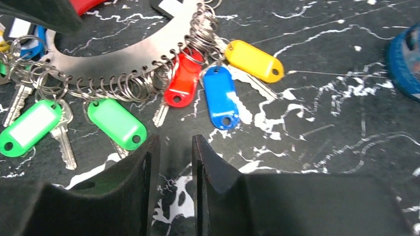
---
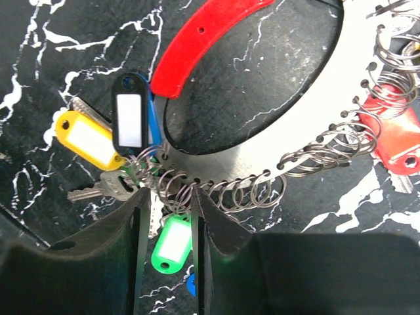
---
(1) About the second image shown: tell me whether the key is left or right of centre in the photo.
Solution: Right.
